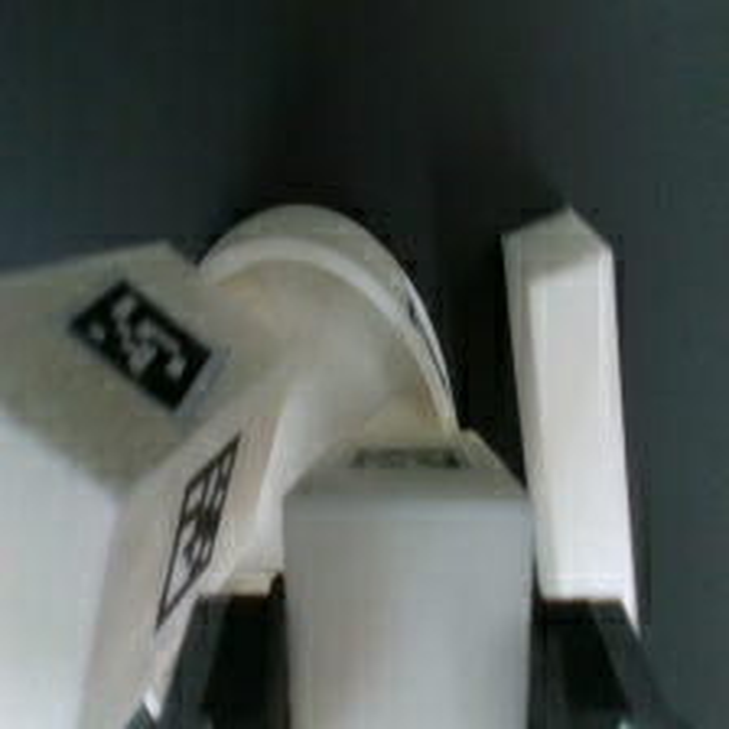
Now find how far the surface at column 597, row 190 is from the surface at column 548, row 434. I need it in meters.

0.047 m

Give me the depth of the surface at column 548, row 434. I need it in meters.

About 0.133 m from the camera.

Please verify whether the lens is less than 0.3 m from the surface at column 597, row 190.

Yes

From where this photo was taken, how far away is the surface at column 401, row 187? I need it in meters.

It's about 0.152 m away.

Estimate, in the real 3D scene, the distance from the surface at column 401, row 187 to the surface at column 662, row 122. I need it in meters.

Somewhere around 0.074 m.

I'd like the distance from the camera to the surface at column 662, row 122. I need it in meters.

The depth is 0.147 m.

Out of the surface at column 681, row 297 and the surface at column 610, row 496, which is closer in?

Looks like the surface at column 610, row 496.

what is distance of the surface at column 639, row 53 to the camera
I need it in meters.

Depth: 0.143 m.

